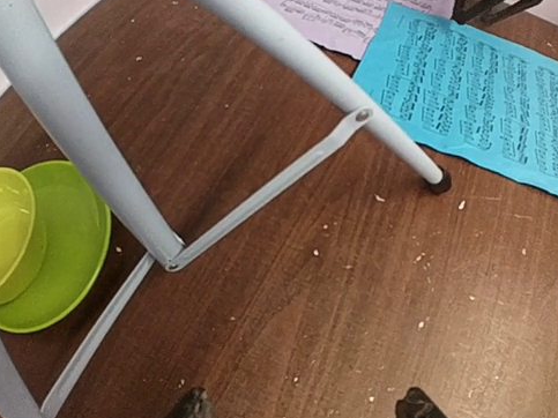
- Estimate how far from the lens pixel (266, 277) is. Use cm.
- 27.0 cm
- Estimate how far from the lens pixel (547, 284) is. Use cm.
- 25.1 cm
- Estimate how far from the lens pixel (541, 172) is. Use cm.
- 29.7 cm
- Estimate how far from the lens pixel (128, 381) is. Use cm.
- 23.8 cm
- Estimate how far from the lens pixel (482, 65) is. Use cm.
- 36.4 cm
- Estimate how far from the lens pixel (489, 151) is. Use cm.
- 30.9 cm
